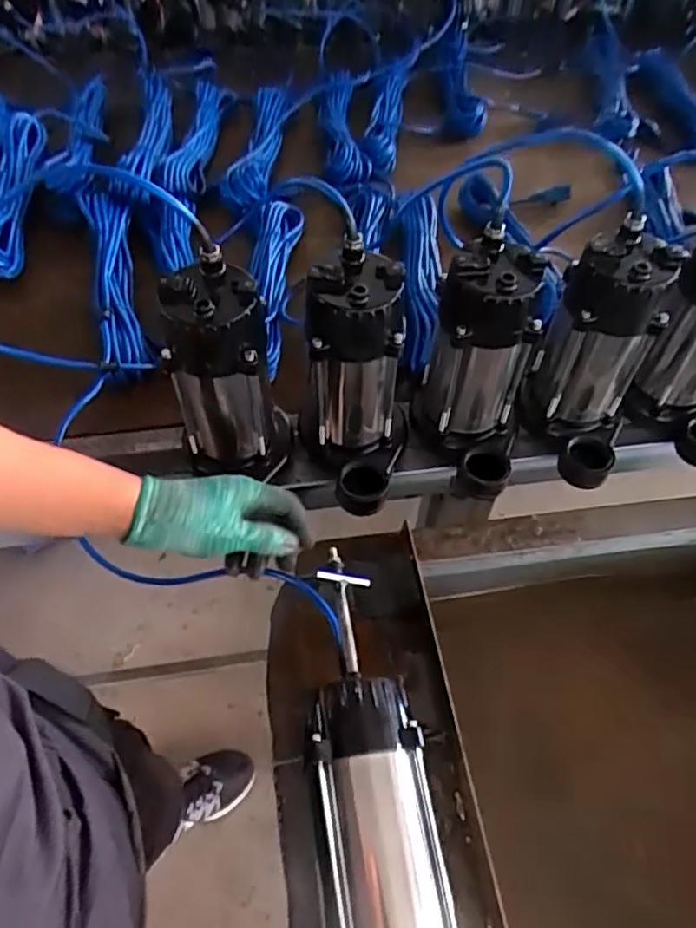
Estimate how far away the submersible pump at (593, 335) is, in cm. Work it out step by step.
Opposite edges: (644, 222), (556, 463)
True size ≈ 27.1 cm
Size in the image = sqrt((644 - 556)^2 + (463 - 222)^2) = 257 px
Focal length ≈ 650 px
Depth = focal length * true size / size in the image = 650 * 27.1 / 257 = 68.5 cm
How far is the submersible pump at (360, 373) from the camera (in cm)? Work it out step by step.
Opposite edges: (355, 233), (353, 515)
True size ≈ 28.1 cm
Size in the image = sqrt((355 - 353)^2 + (515 - 233)^2) = 282 px
Depth = focal length * true size / size in the image = 650 * 28.1 / 282 = 64.8 cm
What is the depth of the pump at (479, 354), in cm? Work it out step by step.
Opposite edges: (503, 218), (447, 454)
True size ≈ 25.1 cm
Size in the image = sqrt((503 - 447)^2 + (454 - 218)^2) = 243 px
Depth = focal length * true size / size in the image = 650 * 25.1 / 243 = 67.1 cm
